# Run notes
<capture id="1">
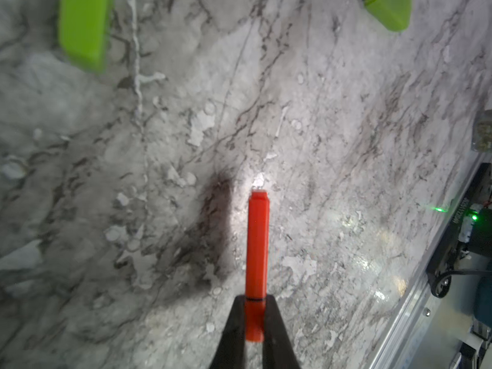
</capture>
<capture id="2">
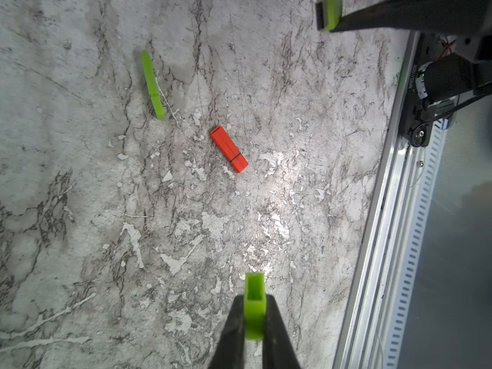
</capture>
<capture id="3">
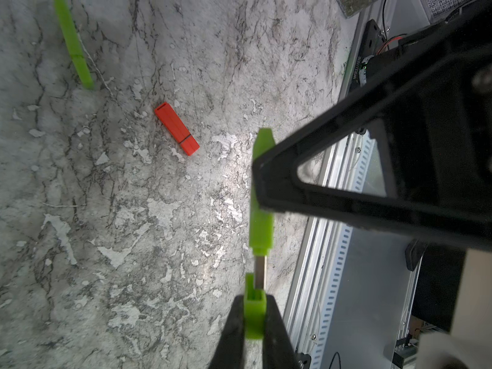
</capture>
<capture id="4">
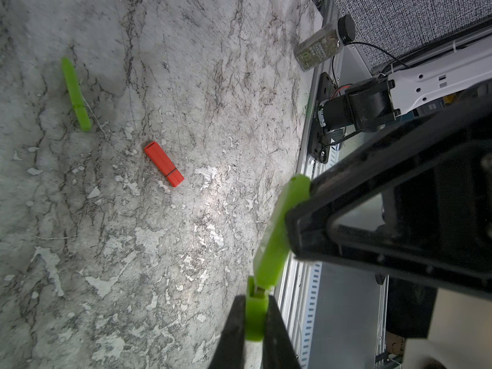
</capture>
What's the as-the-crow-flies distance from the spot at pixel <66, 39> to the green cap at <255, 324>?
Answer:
283 millimeters
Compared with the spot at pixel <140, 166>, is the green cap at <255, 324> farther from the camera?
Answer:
No
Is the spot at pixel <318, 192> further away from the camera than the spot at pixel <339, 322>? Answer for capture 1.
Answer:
No
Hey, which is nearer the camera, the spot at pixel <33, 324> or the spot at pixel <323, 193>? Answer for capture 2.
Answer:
The spot at pixel <33, 324>
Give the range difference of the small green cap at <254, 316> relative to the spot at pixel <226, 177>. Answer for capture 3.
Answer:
-187 millimeters
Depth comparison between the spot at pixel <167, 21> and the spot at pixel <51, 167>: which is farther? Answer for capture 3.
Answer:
The spot at pixel <167, 21>
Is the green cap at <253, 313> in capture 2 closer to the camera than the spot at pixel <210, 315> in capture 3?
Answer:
Yes
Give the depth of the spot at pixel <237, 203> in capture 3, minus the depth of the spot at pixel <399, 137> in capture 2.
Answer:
-71 millimeters
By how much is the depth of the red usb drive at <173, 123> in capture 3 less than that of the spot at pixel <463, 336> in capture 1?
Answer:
289 millimeters
